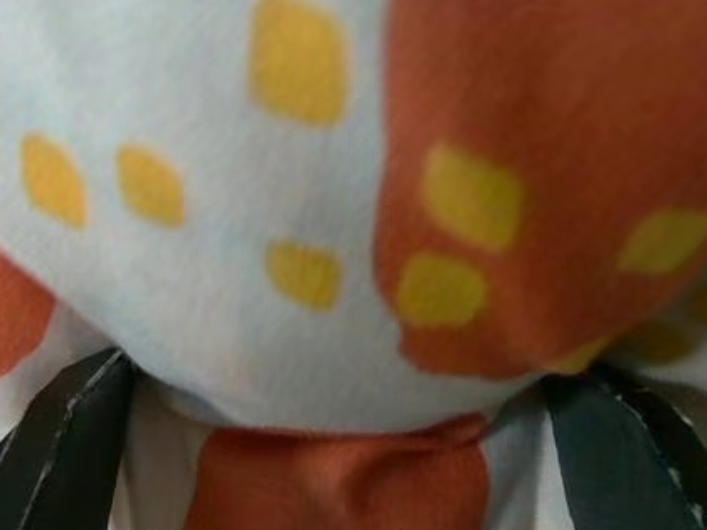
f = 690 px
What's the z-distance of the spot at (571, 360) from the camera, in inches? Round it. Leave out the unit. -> 3
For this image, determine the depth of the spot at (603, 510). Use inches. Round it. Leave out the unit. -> 4
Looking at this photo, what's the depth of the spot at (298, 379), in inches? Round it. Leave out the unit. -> 3
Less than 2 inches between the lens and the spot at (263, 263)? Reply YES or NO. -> NO
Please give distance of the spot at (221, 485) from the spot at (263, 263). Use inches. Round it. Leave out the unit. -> 2
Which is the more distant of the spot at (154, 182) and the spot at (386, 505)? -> spot at (386, 505)
